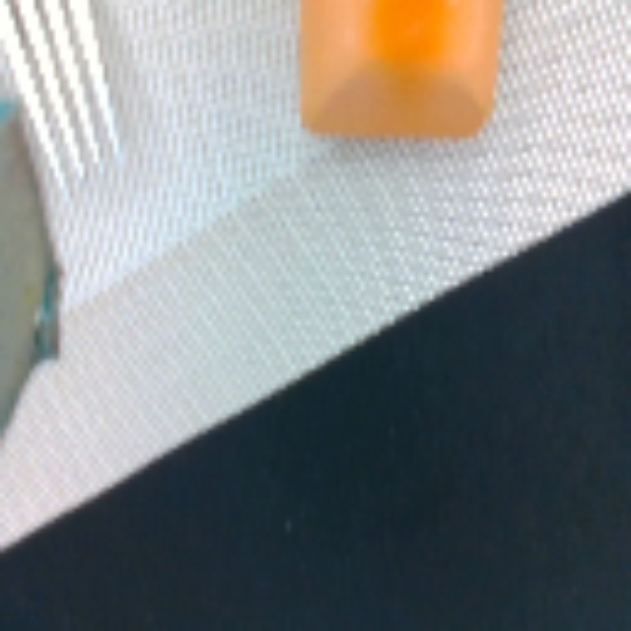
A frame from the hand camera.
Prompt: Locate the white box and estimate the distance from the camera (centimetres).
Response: I can't spot any white box.

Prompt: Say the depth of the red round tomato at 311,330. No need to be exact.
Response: I'd need a view that shows the red round tomato, and this one doesn't.

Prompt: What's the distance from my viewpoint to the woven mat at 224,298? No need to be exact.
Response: 17 cm from the camera.

